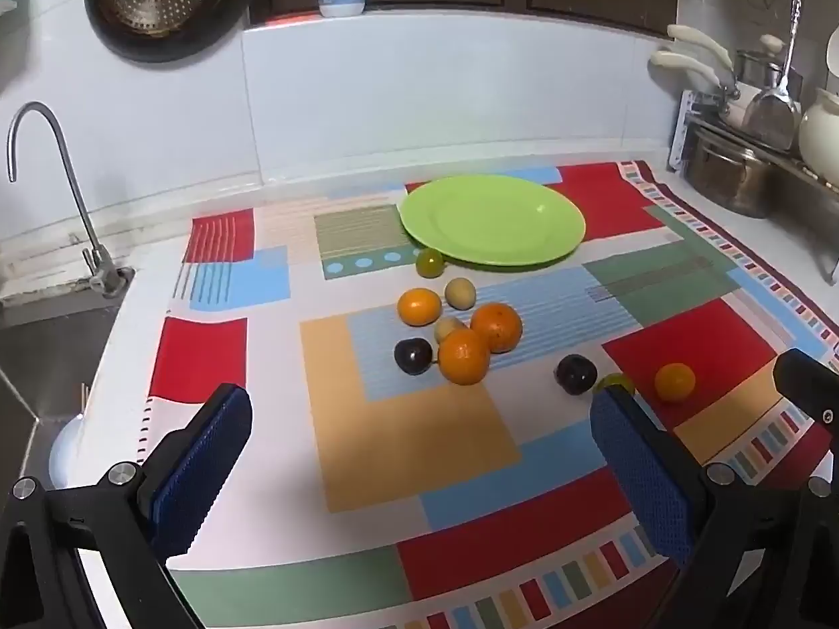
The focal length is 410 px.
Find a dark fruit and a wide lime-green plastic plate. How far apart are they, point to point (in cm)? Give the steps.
Dark fruit: at (576, 372), depth ≈ 27.6 cm
Wide lime-green plastic plate: at (476, 218), depth ≈ 49.6 cm
Difference across the image ≈ 14.4 cm
Depth difference = 49.6 - 27.6 = 22.0 cm
Distance = √(difference across the image² + depth difference²) = √(14.4² + 22.0²) = 26.3 cm
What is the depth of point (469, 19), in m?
0.46
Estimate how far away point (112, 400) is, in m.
0.27
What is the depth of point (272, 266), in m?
0.43
